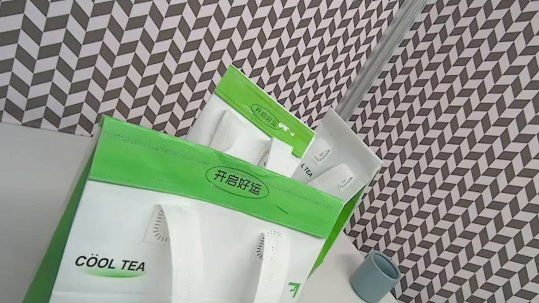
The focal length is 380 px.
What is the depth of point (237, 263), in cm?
30.4
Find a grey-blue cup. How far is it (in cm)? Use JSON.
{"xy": [377, 274], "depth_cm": 70.8}
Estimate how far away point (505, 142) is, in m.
0.744
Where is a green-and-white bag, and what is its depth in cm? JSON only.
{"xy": [179, 260], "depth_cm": 25.3}
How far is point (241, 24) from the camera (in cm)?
67.7
